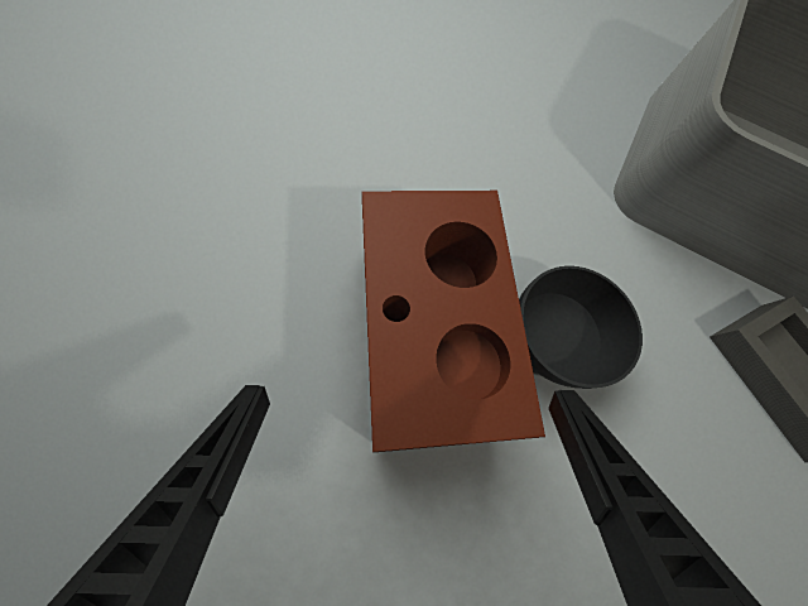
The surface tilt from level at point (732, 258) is 90°.
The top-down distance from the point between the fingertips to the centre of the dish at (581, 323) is 11.1 centimeters.
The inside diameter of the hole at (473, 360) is 3.2 centimeters.
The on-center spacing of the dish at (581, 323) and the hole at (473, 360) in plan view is 7.7 centimeters.
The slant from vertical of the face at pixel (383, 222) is 90°.
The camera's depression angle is 70°.
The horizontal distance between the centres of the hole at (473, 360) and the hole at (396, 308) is 4.0 centimeters.
